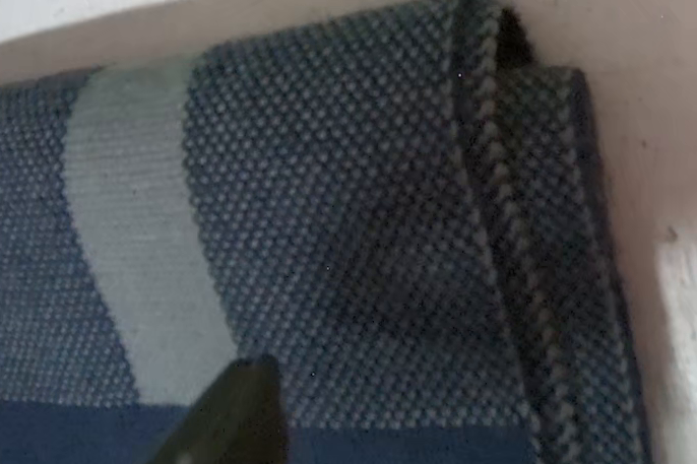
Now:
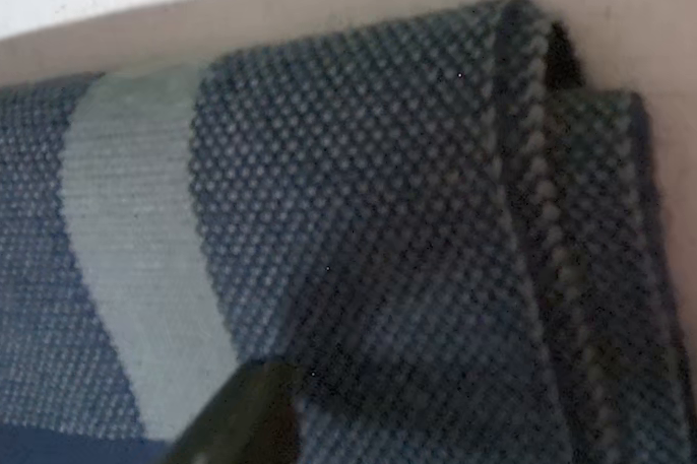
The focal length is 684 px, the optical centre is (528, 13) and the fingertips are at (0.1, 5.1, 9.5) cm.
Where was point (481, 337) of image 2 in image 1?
[443, 284]
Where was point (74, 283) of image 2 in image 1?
[75, 259]
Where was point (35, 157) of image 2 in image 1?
[39, 143]
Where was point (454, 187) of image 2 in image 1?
[417, 150]
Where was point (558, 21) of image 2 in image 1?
[509, 8]
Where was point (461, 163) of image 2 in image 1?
[423, 129]
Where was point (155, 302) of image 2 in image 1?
[151, 271]
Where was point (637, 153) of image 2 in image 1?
[576, 119]
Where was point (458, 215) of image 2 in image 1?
[421, 174]
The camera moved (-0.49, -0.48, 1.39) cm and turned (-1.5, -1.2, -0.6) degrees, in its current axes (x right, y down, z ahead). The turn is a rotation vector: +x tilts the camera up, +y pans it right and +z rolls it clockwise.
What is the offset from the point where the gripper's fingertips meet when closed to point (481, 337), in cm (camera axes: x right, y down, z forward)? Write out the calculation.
In image 1: (443, 284)
Lens distortion: small
With the camera's turn undone = (443, 284) rotated by (1.5, 1.2, 0.6) degrees = (456, 262)
Shift in y = 262 - 337 = -75 px
Pixels from centre = 262 - 13 = 249 px
Depth = (focal length × move down - pixels from centre × move ahead) / shift = (684 × (-0.48) - 249 × 1.39) / (-75) = (-328.32 - 346.11) / (-75) = -674.43 / (-75) = 9.0 cm
Right of the camera ≈ -0.6 cm
Down from the camera ≈ 4.0 cm
Offset = (right, down, depth) - fingertips = (-0.6, 4.0, 9.0) - (0.1, 5.1, 9.5) = (-0.7, -1.1, -0.5) cm
Between the fingers? maybe
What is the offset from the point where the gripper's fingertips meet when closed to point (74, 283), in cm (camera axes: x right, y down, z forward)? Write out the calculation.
In image 1: (75, 259)
Lens distortion: small
With the camera's turn undone = (75, 259) rotated by (1.5, 1.2, 0.6) degrees = (97, 231)
Shift in y = 231 - 283 = -52 px
Pixels from centre = 231 - 13 = 218 px
Depth = (focal length × move down - pixels from centre × move ahead) / shift = (684 × (-0.48) - 218 × 1.39) / (-52) = (-328.32 - 303.02) / (-52) = -631.34 / (-52) = 12.1 cm
Right of the camera ≈ -8.0 cm
Down from the camera ≈ 4.5 cm
Offset = (right, down, depth) - fingertips = (-8.0, 4.5, 12.1) - (0.1, 5.1, 9.5) = (-8.1, -0.6, 2.6) cm
Between the fingers? no
